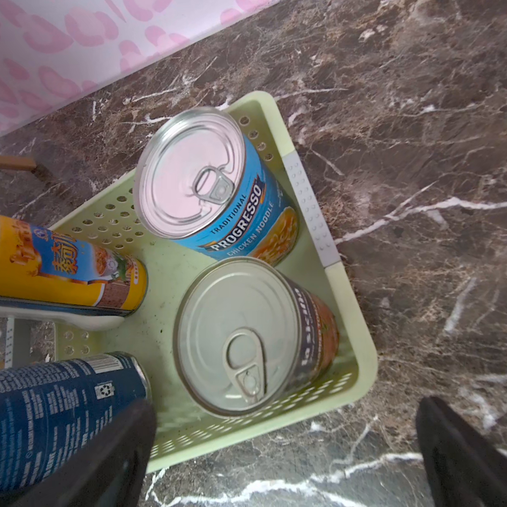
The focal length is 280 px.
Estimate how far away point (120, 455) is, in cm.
7.8
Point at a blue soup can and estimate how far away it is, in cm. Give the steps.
Pixel: (210, 199)
Edges: (160, 236), (263, 163)
Size in pixels = √((263 - 160)² + (236 - 163)²) = 126 px
Physical size ≈ 7.9 cm
Distance = focal length × physical size / size in pixels = 280 × 7.9 / 126 = 17.6 cm
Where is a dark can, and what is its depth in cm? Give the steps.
Pixel: (255, 339)
Edges: (215, 264), (282, 397)
Size in pixels = √((282 - 215)² + (397 - 264)²) = 149 px
Physical size ≈ 7.4 cm
Distance = focal length × physical size / size in pixels = 280 × 7.4 / 149 = 13.9 cm
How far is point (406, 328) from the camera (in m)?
0.217
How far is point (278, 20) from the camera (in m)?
0.349
